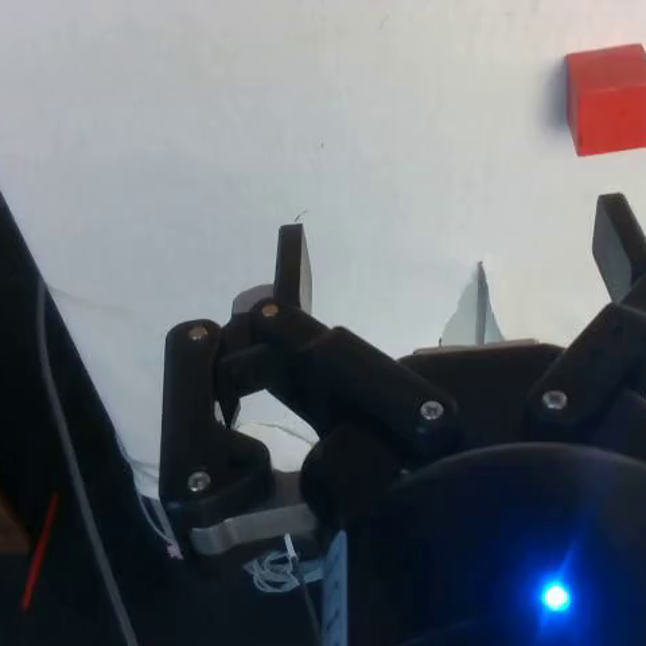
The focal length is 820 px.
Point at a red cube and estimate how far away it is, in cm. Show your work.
Pixel: (610, 81)
Opposite edges: (605, 49), (619, 149)
Apparent size = √((619 − 605)² + (149 − 49)²) = 101 px
Actual size ≈ 6.6 cm
Depth = focal length × actual size ÷ apparent size = 820 × 6.6 ÷ 101 = 53.6 cm
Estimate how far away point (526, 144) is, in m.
0.60
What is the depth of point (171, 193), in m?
0.64
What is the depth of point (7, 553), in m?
1.15
